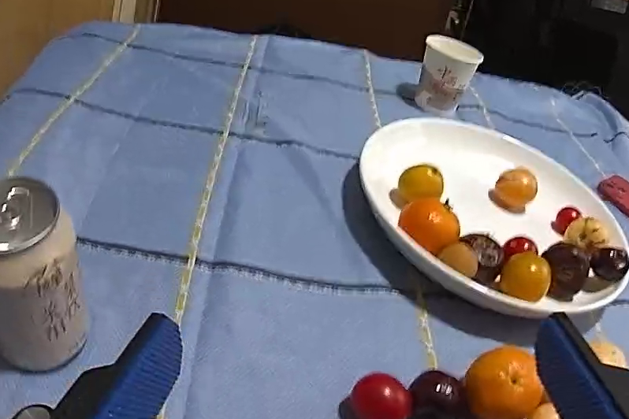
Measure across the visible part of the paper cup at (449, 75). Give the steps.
Physical span: about 6.0 cm
Edges: (420, 70), (470, 80)
Span in pixels = sqrt((470 - 420)^2 + (80 - 70)^2) = 51 px
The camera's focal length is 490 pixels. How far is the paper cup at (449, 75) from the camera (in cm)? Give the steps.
Depth = focal length * physical span / span in pixels = 490 * 6.0 / 51 = 57.6 cm
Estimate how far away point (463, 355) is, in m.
0.299
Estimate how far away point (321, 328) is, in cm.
29.2
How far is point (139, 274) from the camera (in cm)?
28.4
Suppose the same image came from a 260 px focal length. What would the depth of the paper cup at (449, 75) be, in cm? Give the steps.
Depth = focal length * physical span / span in pixels = 260 * 6.0 / 51 = 30.6 cm
